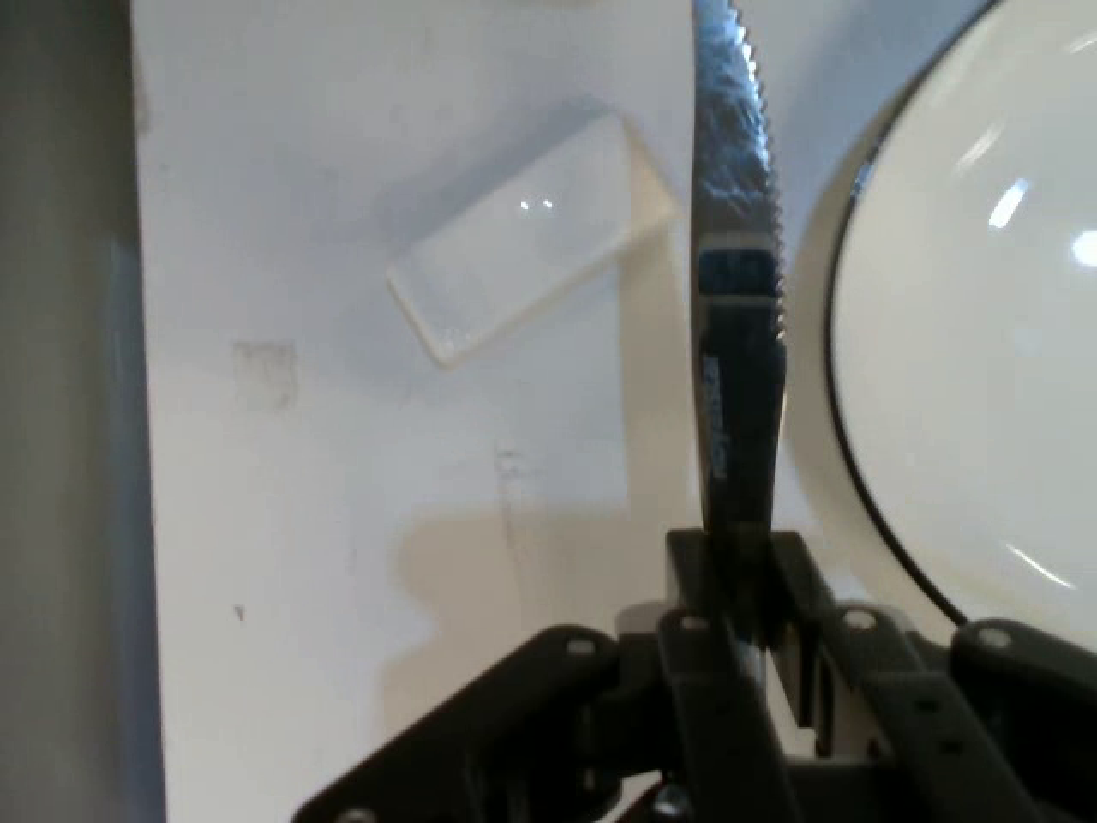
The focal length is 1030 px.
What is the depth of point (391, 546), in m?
0.292
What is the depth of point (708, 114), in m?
0.162
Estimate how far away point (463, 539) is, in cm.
28.8
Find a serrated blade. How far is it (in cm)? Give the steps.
Pixel: (737, 218)
Edges: (691, 267), (778, 264)
Span in the image = √((778 − 691)² + (267 − 264)²) = 87 px
Real span ≈ 1.3 cm
Distance = focal length × real span / span in the image = 1030 × 1.3 / 87 = 15.4 cm
